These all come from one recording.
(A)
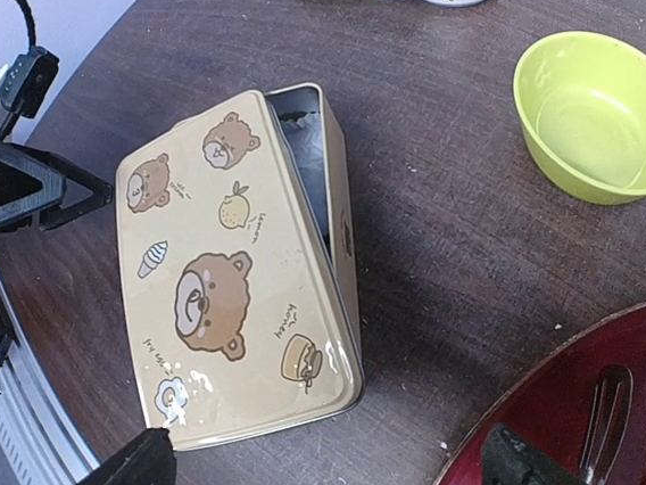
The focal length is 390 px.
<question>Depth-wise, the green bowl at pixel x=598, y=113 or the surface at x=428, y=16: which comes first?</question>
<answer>The green bowl at pixel x=598, y=113</answer>
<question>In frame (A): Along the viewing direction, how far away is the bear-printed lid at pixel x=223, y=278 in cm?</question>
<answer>18.6cm</answer>
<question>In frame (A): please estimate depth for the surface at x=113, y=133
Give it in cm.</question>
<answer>35.9cm</answer>
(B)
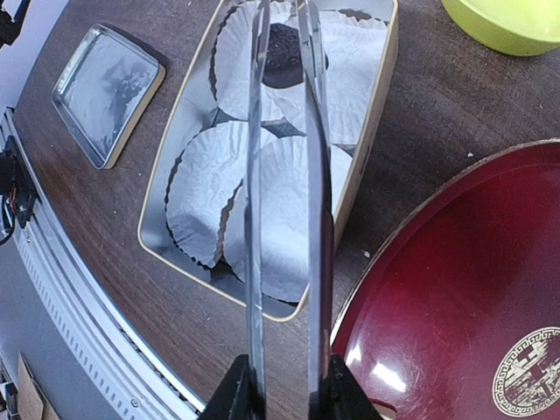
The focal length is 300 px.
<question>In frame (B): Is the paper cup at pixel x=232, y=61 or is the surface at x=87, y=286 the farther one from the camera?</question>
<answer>The surface at x=87, y=286</answer>
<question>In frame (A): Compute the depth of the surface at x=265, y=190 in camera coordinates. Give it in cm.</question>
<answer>19.4cm</answer>
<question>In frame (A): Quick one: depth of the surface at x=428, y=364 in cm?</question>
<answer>20.0cm</answer>
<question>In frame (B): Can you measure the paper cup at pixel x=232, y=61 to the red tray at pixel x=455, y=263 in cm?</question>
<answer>20.1cm</answer>
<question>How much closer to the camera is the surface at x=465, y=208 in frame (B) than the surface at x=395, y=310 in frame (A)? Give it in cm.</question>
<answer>6.3cm</answer>
